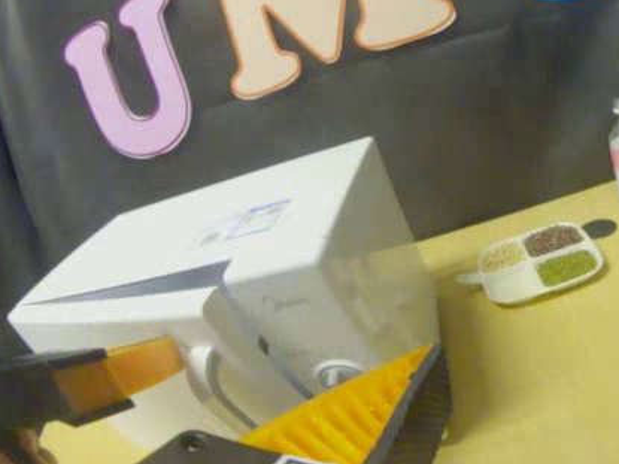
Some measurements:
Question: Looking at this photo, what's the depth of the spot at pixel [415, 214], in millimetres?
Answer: 785 millimetres

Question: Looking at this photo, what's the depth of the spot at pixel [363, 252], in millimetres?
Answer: 393 millimetres

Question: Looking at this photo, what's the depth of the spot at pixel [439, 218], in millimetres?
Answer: 779 millimetres

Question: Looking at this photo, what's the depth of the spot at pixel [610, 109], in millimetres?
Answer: 595 millimetres

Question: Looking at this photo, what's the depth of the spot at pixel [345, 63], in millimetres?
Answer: 683 millimetres

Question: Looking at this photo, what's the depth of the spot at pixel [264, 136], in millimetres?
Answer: 779 millimetres

